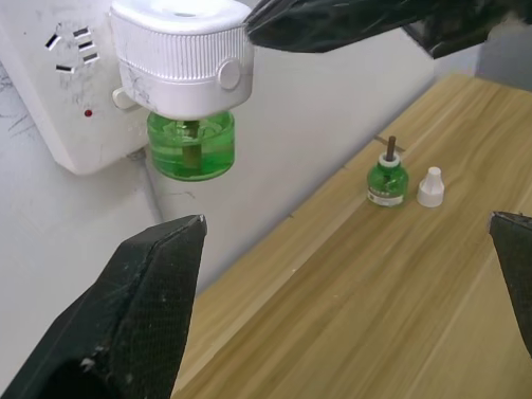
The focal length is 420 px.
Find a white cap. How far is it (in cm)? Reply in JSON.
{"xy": [430, 187], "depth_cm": 42.5}
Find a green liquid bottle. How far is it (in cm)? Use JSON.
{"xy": [190, 146], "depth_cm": 20.0}
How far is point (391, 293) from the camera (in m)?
0.363
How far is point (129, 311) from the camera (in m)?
0.063
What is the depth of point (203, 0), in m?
0.186
